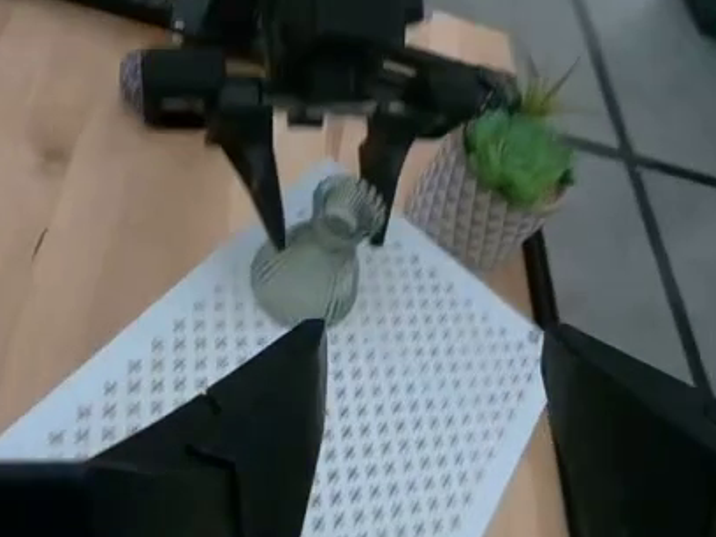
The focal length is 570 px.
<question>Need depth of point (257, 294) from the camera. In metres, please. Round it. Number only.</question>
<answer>0.35</answer>
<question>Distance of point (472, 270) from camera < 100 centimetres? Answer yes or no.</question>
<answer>yes</answer>
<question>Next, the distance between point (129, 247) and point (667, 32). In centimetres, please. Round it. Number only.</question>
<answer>347</answer>
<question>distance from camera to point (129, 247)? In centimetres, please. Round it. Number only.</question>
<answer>50</answer>
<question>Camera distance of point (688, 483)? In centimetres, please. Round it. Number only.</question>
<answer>6</answer>
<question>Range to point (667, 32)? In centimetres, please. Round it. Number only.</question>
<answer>307</answer>
